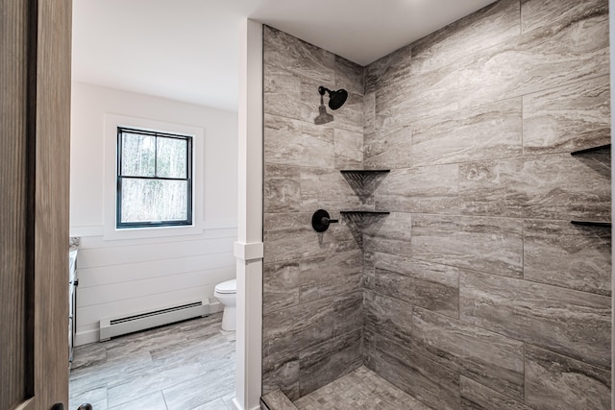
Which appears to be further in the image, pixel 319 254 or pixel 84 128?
pixel 84 128

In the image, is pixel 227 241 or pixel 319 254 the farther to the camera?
pixel 227 241

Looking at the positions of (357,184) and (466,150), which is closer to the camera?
(466,150)

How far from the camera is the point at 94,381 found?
6.97ft

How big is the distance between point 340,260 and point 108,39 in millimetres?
2297

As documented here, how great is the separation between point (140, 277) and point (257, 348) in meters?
1.91

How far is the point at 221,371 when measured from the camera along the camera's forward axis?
228 cm

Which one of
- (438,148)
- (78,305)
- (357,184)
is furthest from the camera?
(78,305)

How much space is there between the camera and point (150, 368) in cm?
229

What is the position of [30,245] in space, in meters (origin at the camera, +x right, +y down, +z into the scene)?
(-0.48, 0.07, 0.48)

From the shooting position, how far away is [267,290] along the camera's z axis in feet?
5.90

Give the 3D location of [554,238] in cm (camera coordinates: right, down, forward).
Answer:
(120, 16, 136)

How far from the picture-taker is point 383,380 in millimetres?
2090

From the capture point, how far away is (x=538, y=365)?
54.7 inches

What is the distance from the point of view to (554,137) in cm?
136

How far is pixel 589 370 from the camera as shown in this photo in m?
1.25

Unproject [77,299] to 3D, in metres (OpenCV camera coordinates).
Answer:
(-2.18, 0.89, 2.66)

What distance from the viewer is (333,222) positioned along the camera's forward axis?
6.79 feet

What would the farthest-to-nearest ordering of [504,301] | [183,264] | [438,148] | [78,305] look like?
[183,264]
[78,305]
[438,148]
[504,301]

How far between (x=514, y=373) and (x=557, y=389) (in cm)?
17

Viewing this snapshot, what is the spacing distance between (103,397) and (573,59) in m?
3.41

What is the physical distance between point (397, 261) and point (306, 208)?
2.52ft

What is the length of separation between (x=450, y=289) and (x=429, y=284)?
0.13 m
